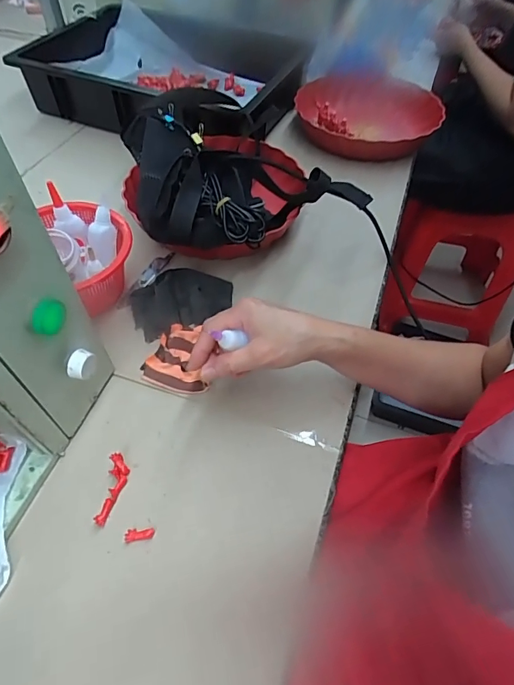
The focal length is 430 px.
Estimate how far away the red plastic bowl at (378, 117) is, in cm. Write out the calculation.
Edge pixels: (295, 106), (444, 118)
True size ~ 26.3 cm
Size in the image = sqrt((444 - 295)**2 + (118 - 106)**2) = 149 px
Depth = focal length * true size / size in the image = 430 * 26.3 / 149 = 75.9 cm
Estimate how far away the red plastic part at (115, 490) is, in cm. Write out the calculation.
Edge pixels: (120, 453), (101, 527)
True size ~ 6.9 cm
Size in the image = sqrt((120 - 101)**2 + (527 - 453)**2) = 76 px
Depth = focal length * true size / size in the image = 430 * 6.9 / 76 = 39.0 cm
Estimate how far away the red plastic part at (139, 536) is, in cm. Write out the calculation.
Edge pixels: (123, 537), (155, 531)
True size ~ 2.7 cm
Size in the image = sqrt((155 - 123)**2 + (537 - 531)**2) = 33 px
Depth = focal length * true size / size in the image = 430 * 2.7 / 33 = 35.2 cm
